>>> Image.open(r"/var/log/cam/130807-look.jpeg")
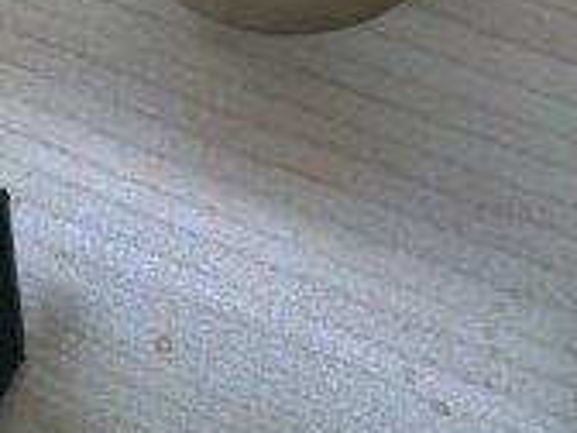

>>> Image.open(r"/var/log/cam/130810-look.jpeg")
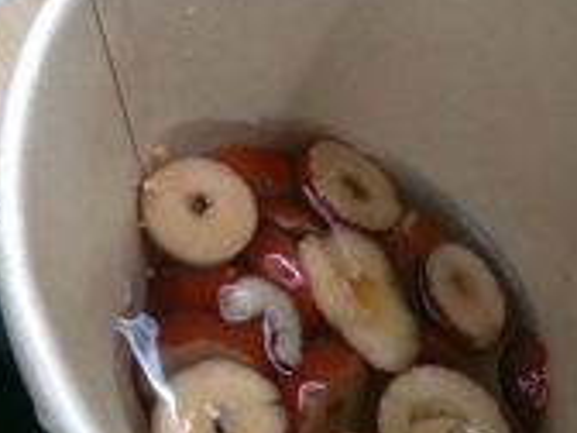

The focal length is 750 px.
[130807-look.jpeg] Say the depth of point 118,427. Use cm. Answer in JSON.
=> {"value_cm": 9.9}
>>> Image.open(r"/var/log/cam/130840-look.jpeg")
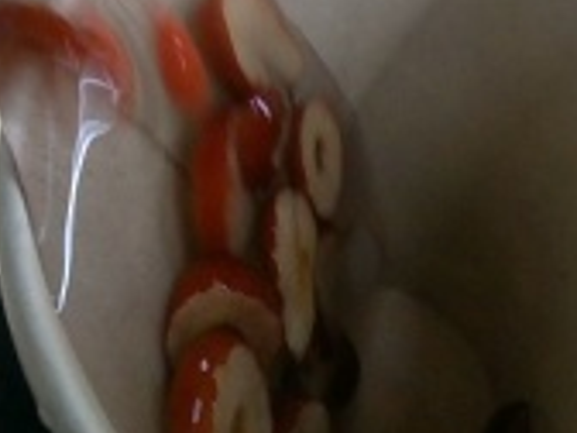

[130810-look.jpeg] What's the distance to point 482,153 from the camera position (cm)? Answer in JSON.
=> {"value_cm": 12.7}
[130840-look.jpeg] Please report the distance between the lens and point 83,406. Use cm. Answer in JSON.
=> {"value_cm": 6.3}
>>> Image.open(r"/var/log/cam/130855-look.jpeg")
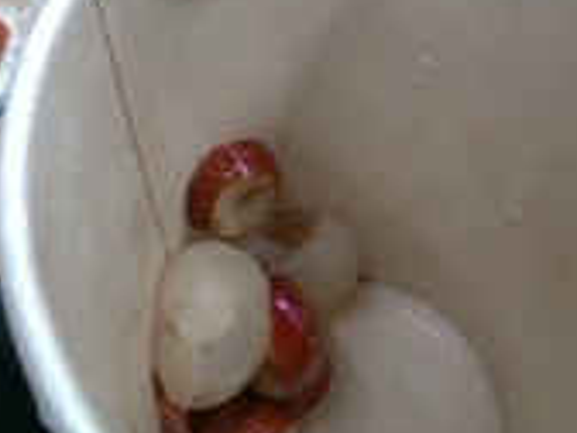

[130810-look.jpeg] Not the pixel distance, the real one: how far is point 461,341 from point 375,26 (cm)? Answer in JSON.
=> {"value_cm": 5.1}
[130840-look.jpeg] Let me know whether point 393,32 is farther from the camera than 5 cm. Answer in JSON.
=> {"value": true}
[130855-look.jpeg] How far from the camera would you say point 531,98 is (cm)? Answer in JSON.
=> {"value_cm": 11.1}
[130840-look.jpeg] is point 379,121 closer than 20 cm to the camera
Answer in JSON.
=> {"value": true}
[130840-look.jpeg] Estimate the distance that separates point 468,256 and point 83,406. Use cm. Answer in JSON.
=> {"value_cm": 8.9}
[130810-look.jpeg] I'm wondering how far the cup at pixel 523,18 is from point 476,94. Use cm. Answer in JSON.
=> {"value_cm": 2.0}
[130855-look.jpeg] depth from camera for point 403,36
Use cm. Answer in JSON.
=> {"value_cm": 12.2}
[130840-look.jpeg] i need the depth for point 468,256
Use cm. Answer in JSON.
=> {"value_cm": 13.6}
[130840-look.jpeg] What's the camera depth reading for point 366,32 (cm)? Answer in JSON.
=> {"value_cm": 11.5}
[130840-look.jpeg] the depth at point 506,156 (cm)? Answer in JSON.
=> {"value_cm": 11.8}
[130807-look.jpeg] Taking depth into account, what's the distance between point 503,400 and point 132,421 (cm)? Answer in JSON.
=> {"value_cm": 4.9}
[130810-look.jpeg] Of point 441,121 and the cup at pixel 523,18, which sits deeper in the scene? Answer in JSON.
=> {"value": "point 441,121"}
